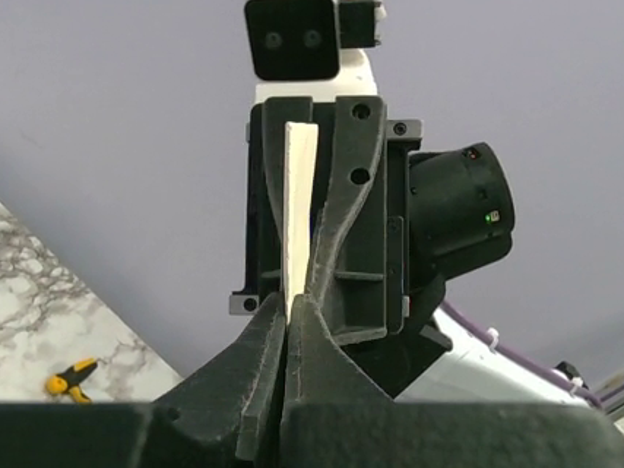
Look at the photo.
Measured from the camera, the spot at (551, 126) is 67.7cm away.
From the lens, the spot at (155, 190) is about 76.4cm away.
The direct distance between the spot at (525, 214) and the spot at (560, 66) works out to 18.1cm.
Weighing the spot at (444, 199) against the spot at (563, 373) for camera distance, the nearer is the spot at (444, 199).
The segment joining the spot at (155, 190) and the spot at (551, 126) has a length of 50.6cm.
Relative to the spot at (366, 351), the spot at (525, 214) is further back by 38.0cm.
